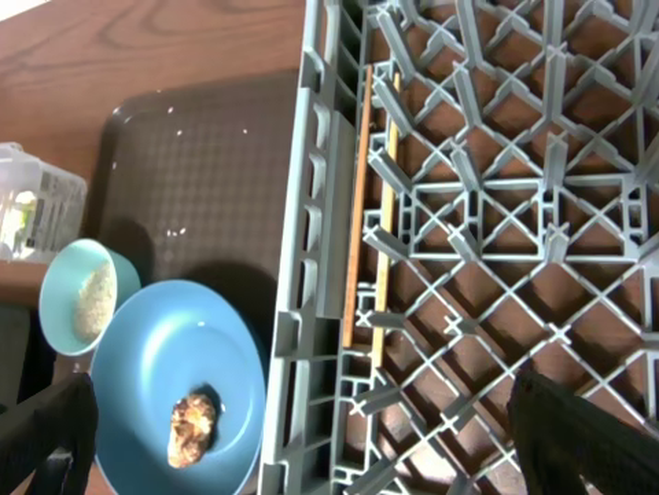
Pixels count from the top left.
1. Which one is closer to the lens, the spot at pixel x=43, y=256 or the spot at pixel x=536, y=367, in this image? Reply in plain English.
It looks like the spot at pixel x=536, y=367 is nearer.
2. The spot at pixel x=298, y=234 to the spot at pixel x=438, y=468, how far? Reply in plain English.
I'd say 8 inches.
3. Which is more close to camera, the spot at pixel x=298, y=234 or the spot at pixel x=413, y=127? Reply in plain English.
Pretty sure it's the spot at pixel x=298, y=234.
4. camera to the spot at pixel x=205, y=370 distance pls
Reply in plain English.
Maybe 16 inches.
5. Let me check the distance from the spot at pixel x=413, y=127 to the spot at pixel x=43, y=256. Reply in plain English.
I get 17 inches.
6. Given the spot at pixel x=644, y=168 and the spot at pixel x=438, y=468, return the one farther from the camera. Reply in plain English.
My answer is the spot at pixel x=438, y=468.
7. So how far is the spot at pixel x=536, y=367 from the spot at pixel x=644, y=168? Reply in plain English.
Close to 6 inches.
